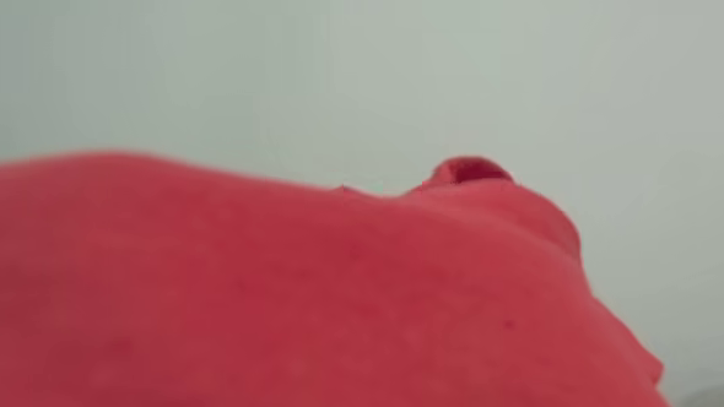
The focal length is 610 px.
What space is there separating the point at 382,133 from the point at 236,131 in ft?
0.557

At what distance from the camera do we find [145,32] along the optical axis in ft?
2.404

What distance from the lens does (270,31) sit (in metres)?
0.680

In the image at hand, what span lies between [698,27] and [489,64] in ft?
0.664

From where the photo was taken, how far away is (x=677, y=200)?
574mm

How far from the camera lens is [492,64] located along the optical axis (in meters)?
0.605

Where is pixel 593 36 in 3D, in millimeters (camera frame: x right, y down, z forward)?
(219, -163, 562)

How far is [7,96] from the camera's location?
82.4 centimetres

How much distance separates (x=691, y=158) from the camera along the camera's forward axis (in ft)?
1.830

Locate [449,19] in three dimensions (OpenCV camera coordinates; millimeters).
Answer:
(86, -182, 608)

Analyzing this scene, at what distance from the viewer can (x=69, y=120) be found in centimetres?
80.4

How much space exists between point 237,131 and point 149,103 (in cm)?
10.8

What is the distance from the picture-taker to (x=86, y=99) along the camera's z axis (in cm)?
78.6

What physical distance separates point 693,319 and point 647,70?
0.915 ft

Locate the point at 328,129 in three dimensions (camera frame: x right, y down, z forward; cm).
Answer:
(-3.4, -8.0, 69.1)

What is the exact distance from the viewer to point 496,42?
1.963 ft
